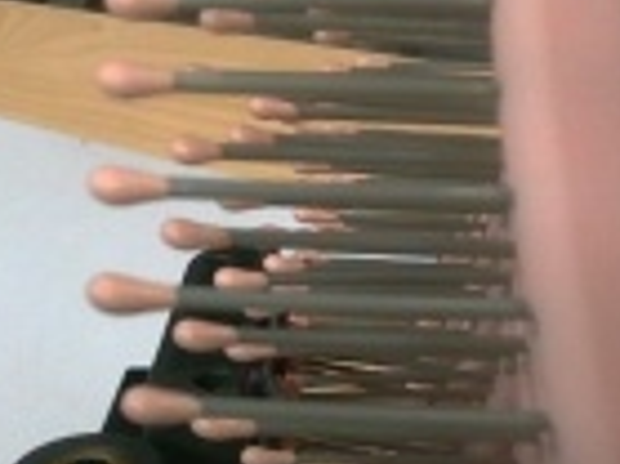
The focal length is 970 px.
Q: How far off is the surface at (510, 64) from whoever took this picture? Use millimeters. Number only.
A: 62
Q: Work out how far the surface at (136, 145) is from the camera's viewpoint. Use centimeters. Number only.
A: 44.0
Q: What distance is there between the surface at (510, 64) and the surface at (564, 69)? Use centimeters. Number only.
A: 0.3
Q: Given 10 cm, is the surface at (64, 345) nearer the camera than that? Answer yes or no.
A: no
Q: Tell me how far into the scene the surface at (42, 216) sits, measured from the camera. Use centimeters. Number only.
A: 39.7
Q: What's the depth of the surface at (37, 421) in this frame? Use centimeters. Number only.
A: 32.6
